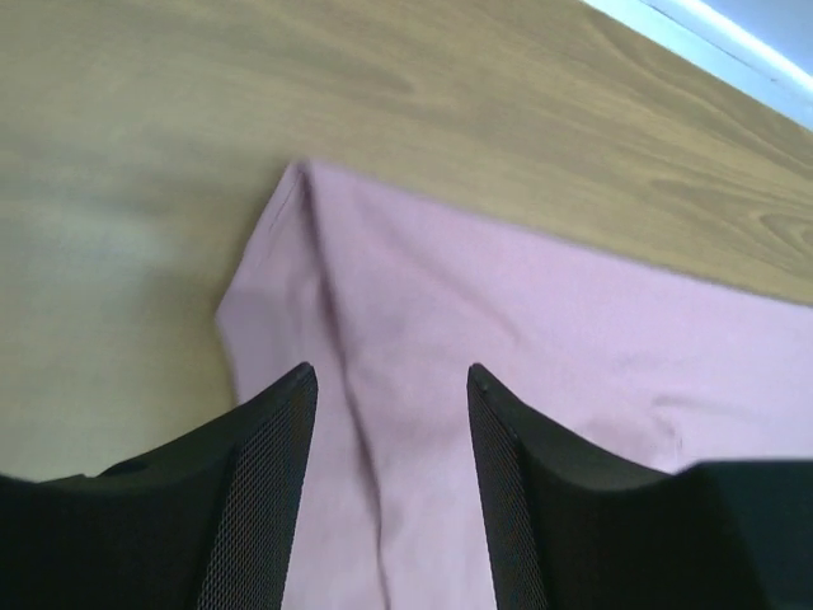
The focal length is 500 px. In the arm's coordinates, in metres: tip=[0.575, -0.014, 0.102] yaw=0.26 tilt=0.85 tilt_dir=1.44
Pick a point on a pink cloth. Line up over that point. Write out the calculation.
Pink cloth: pixel (374, 282)
Spot straight below the gripper: (329, 338)
Gap right in the picture ≈ 0.020 m
Gap up in the picture ≈ 0.024 m
Picture right, in the arm's axes = (cos(yaw), sin(yaw)) = (cos(0.26), sin(0.26)) = (0.966, 0.257)
Picture up, in the arm's axes = (-sin(yaw), cos(yaw)) = (-0.257, 0.966)
Move = gap right · picture right + gap up · picture up = 0.020 · (0.966, 0.257) + 0.024 · (-0.257, 0.966) = (0.013, 0.028) m
New position = tip + move = (0.575, -0.014) + (0.013, 0.028) = (0.588, 0.014) m
Distance to move = √(0.013² + 0.028²) = 0.031 m
Lined up before moving (within 0.02 m)? 0.031 ≥ 0.02, so no
